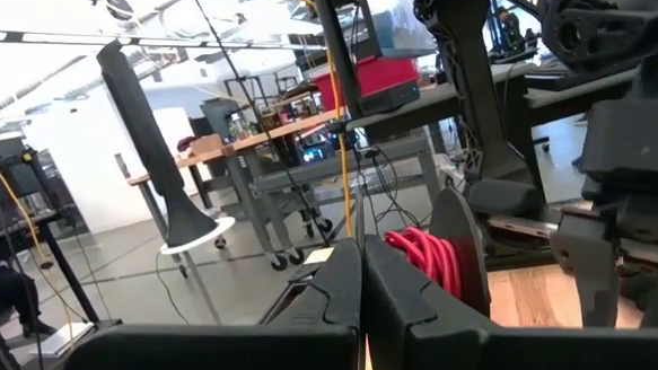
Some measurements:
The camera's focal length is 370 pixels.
Q: How much deeper does the point at column 125, row 155 sit in the image than the point at column 175, row 210? Measure in meters.
A: approx. 3.36 m
